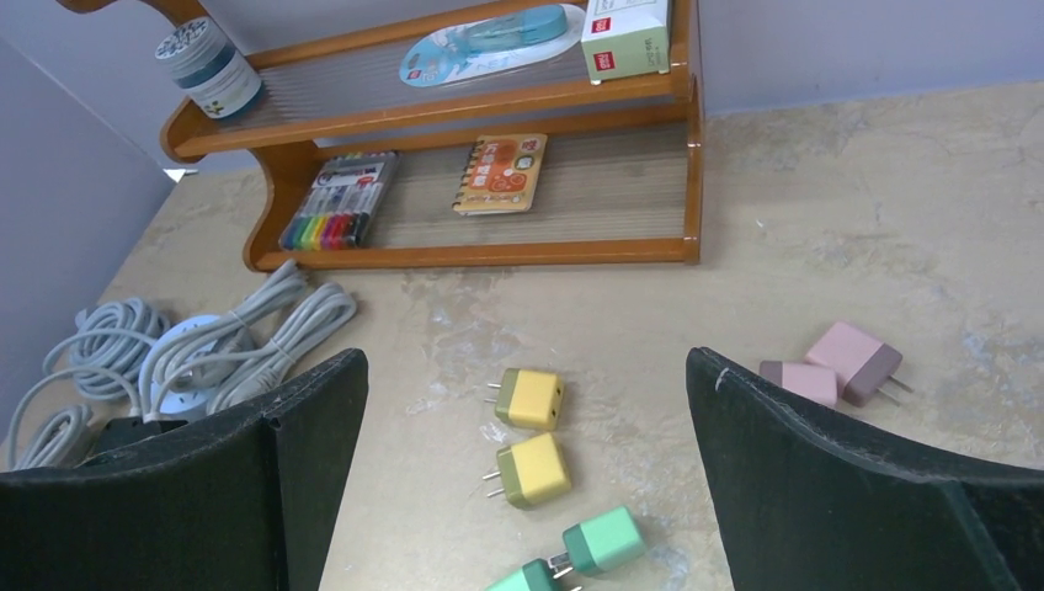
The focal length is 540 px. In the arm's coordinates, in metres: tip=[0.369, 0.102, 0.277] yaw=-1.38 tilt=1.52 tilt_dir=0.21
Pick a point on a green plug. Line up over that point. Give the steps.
Green plug: at (603, 541)
Going straight down, the gripper lands at: (656, 545)
Offset right in the image ≈ -0.027 m
Offset up in the image ≈ -0.004 m
Image right, in the arm's axes = (cos(yaw), sin(yaw)) = (cos(-1.38), sin(-1.38)) = (0.190, -0.982)
Image up, in the arm's axes = (-sin(yaw), cos(yaw)) = (0.982, 0.190)
Move = offset right * image right + offset up * image up = -0.027 * (0.190, -0.982) + (-0.004) * (0.982, 0.190) = (-0.009, 0.026) m
Target = tip + move = (0.369, 0.102) + (-0.009, 0.026) = (0.360, 0.128) m
Distance to move = sqrt((-0.009)^2 + 0.026^2) = 0.028 m
Lined up before the move (within 0.02 m)? 0.028 >= 0.02, so no
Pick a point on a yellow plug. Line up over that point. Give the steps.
Yellow plug: at (527, 400)
Going straight down, the gripper lands at: (656, 545)
Offset right in the image ≈ -0.079 m
Offset up in the image ≈ 0.101 m
Image right, in the arm's axes = (cos(yaw), sin(yaw)) = (cos(-1.38), sin(-1.38)) = (0.190, -0.982)
Image up, in the arm's axes = (-sin(yaw), cos(yaw)) = (0.982, 0.190)
Move = offset right * image right + offset up * image up = -0.079 * (0.190, -0.982) + 0.101 * (0.982, 0.190) = (0.084, 0.097) m
Target = tip + move = (0.369, 0.102) + (0.084, 0.097) = (0.453, 0.199) m
Distance to move = sqrt(0.084^2 + 0.097^2) = 0.128 m
Lined up before the move (within 0.02 m)? 0.128 >= 0.02, so no
